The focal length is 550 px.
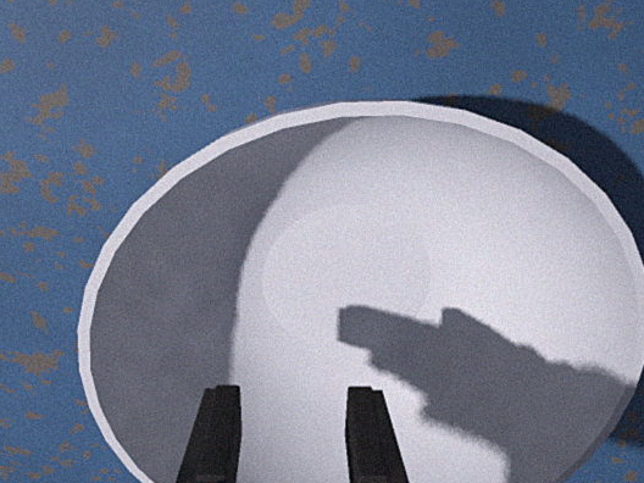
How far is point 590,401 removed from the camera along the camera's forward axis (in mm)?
169

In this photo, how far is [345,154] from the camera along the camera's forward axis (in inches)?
6.61

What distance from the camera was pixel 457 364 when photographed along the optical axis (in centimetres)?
20.6

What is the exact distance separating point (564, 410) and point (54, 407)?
0.196 metres

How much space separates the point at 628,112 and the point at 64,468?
26.6cm

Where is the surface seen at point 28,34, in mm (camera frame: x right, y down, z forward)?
(-87, -61, 160)

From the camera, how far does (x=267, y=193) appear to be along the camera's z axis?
17.7 cm

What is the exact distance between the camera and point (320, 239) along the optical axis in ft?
0.625

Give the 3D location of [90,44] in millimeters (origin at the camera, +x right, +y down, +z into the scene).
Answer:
(-69, -59, 162)

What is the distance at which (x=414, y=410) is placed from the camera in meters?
0.210

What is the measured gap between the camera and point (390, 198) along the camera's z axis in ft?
0.602

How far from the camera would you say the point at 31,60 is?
16.3cm

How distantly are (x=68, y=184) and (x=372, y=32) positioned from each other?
0.111 m
